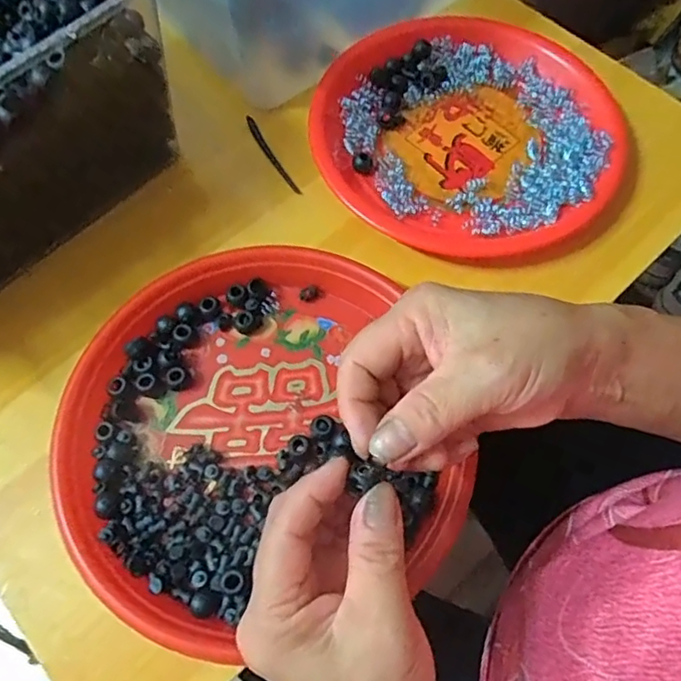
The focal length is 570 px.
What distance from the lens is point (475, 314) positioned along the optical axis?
23.2cm

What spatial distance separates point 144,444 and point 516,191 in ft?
1.030

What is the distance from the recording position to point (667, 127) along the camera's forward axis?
0.462 m

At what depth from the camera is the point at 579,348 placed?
0.232 meters

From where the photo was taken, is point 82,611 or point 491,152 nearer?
point 82,611

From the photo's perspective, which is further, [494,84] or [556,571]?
[494,84]

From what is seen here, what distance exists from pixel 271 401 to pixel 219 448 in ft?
0.140

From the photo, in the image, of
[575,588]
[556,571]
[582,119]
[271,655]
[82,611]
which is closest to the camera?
[271,655]

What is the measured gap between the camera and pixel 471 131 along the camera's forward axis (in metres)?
0.456

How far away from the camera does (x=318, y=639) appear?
21.1 centimetres

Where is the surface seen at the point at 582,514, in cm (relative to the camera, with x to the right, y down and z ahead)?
(16.0, 11.5, 38.0)

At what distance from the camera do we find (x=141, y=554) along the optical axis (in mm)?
316

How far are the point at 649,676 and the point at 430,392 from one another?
4.84 inches

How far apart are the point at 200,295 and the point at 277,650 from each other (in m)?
0.234

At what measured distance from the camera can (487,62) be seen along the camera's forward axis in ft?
1.558

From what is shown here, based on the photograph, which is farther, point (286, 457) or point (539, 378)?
point (286, 457)

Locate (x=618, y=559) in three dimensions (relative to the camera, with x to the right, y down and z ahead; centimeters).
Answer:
(11.7, 9.2, 24.3)

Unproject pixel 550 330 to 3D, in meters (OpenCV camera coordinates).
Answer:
(0.083, -0.004, 0.226)

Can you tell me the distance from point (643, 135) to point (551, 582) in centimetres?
36.2

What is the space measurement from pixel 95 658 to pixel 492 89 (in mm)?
487

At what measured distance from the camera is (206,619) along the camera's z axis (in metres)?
0.300

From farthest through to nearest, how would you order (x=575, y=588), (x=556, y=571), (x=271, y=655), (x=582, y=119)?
1. (x=582, y=119)
2. (x=556, y=571)
3. (x=575, y=588)
4. (x=271, y=655)

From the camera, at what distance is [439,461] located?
0.786 ft
